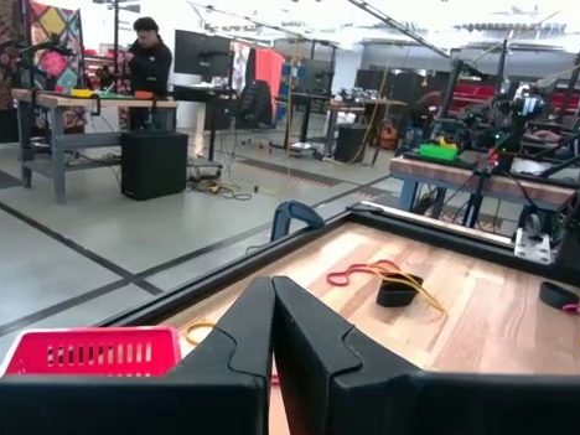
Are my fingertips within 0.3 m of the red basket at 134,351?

yep

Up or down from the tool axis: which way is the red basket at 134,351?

down

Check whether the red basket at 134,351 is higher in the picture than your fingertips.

nope

